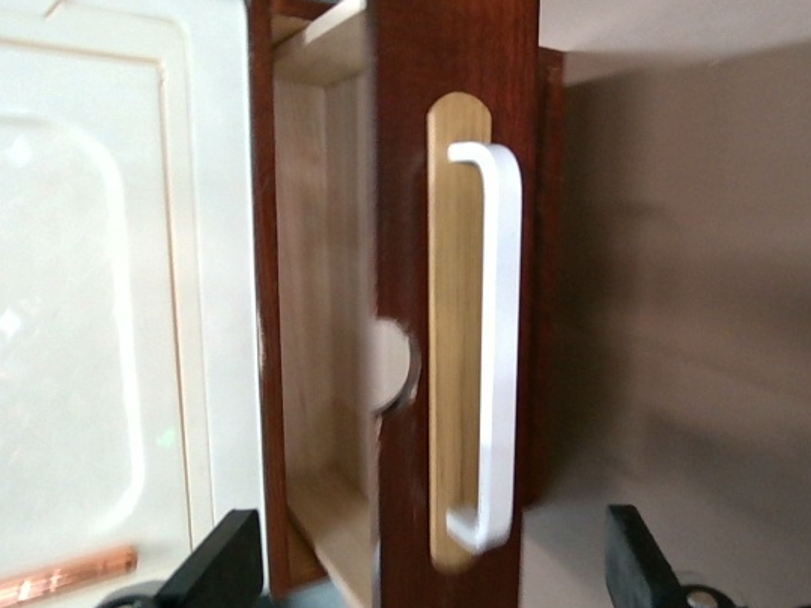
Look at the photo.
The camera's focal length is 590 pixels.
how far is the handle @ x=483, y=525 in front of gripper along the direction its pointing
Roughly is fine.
7 centimeters

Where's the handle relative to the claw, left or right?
right

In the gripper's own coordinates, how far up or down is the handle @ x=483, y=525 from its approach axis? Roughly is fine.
5 centimeters down

